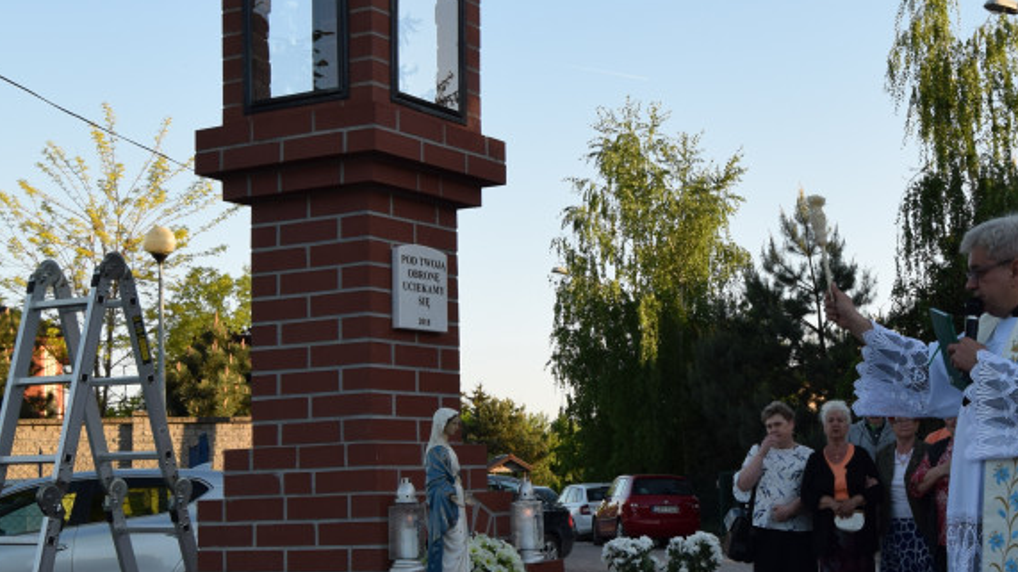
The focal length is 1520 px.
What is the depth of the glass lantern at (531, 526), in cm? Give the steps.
Edges: (525, 476), (536, 563)
Real span ≈ 38.7 cm
Span in the image = √((536 − 525)² + (563 − 476)²) = 88 px
Distance from the camera = focal length × real span ÷ span in the image = 1520 × 38.7 ÷ 88 = 668.5 cm
